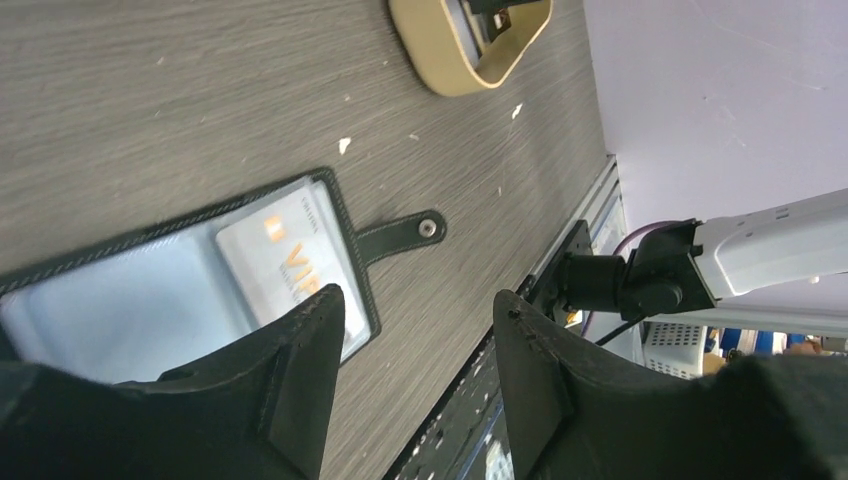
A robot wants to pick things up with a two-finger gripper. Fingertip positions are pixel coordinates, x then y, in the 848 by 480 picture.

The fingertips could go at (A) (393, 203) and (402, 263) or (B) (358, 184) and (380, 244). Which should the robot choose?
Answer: A

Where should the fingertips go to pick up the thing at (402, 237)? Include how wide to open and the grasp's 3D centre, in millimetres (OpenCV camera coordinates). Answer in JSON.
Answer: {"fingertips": [[387, 187], [410, 276]], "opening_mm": 58, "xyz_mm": [-15, -6, 267]}

